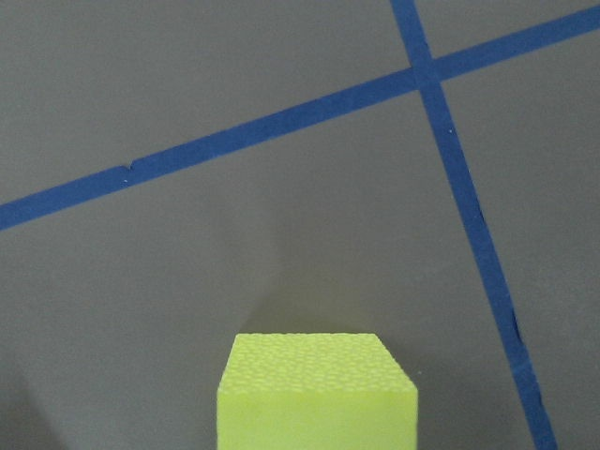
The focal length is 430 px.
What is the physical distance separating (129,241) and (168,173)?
33 mm

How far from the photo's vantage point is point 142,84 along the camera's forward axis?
18.3 cm

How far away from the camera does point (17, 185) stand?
182 millimetres

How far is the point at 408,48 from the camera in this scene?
0.188 metres

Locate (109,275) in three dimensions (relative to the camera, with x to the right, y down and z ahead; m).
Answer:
(-0.081, 0.021, 0.186)

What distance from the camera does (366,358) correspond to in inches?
6.17

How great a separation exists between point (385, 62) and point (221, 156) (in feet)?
0.267

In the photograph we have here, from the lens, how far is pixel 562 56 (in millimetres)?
192

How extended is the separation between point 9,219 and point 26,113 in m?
0.045

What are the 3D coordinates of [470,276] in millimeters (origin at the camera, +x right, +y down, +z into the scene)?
(76, 22, 193)

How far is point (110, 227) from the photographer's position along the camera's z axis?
185mm

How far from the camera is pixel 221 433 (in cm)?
12.3

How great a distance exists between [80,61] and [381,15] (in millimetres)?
129

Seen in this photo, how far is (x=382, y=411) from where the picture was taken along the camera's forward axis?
12.5 centimetres

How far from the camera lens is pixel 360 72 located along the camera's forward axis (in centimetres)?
18.8

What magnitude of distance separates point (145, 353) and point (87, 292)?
0.036m

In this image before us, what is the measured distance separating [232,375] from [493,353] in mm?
123

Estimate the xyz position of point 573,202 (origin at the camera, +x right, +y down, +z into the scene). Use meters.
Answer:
(0.122, -0.011, 0.194)
